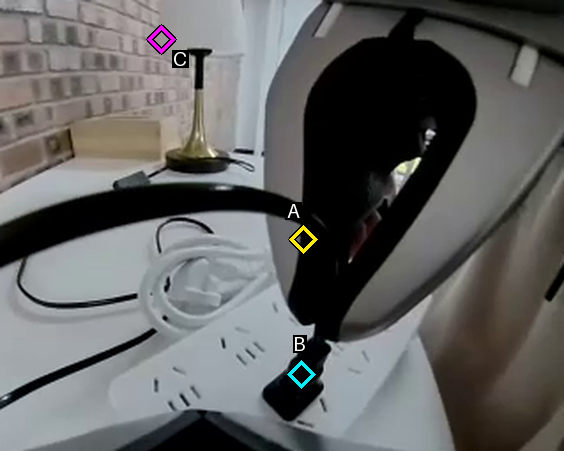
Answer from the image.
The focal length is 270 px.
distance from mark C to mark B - 19.6 inches
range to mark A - 4.1 inches
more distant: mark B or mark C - mark C
